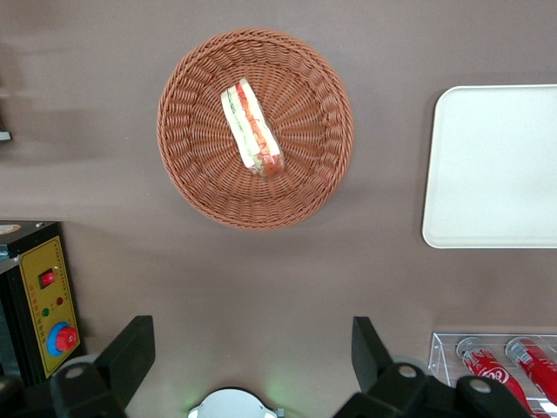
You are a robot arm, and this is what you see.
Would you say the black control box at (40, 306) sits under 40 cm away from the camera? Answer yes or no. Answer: No.
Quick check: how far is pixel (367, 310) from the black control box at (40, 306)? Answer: 57.8 cm.
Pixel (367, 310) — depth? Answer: 63.5 cm.
